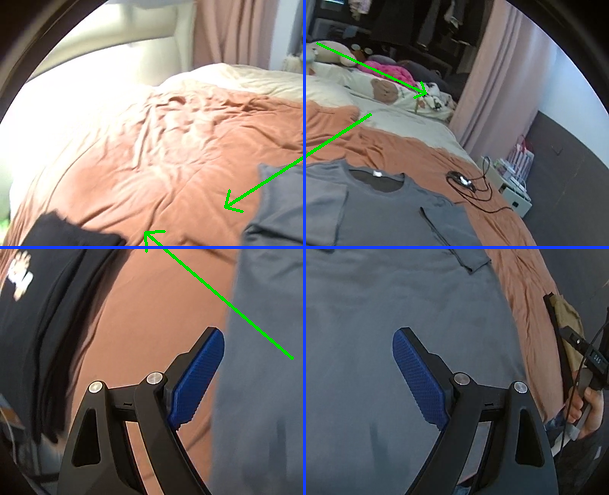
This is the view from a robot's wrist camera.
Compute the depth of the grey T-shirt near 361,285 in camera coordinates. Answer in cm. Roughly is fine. 33
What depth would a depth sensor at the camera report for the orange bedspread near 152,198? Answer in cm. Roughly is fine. 38
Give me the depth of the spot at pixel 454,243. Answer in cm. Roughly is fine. 45
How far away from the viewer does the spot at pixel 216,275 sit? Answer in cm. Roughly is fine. 30
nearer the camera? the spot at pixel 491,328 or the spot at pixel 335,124 spot at pixel 491,328
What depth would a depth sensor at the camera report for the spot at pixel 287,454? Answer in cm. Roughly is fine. 18
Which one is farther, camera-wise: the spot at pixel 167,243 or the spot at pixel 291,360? spot at pixel 167,243
